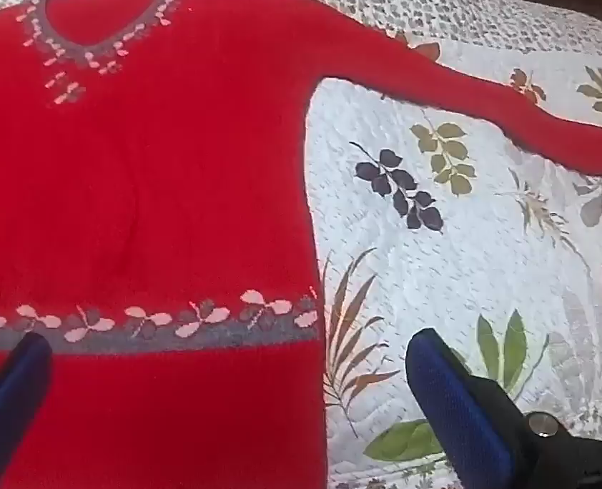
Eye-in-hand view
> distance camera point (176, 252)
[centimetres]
Approx. 28.2 centimetres.
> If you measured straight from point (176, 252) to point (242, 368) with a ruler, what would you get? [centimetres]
Approx. 8.9 centimetres.
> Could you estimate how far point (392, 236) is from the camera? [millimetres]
Approx. 311 millimetres.
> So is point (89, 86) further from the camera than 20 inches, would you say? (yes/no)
No.
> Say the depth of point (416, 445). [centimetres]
Approx. 25.1 centimetres.
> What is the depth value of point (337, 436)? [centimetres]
Approx. 24.6 centimetres.
